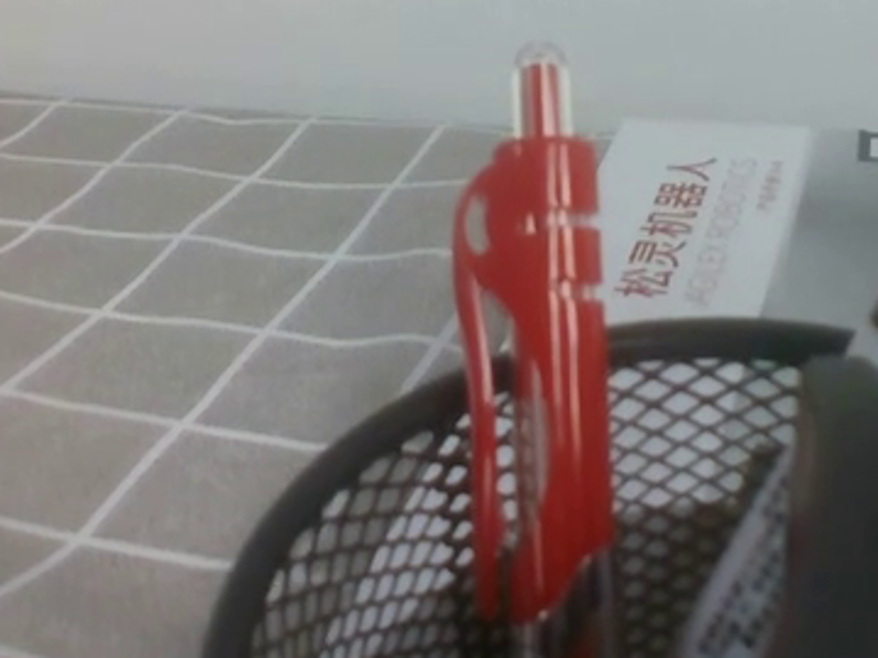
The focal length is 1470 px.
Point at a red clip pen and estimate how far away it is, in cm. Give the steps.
Pixel: (524, 236)
Endpoints: (470, 412), (606, 404)
Apparent size = √((606 − 470)² + (412 − 404)²) = 136 px
Physical size ≈ 1.5 cm
Depth = focal length × physical size / apparent size = 1470 × 1.5 / 136 = 16.2 cm
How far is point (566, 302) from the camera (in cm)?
16.0
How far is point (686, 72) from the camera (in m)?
0.453
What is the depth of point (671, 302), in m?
0.326
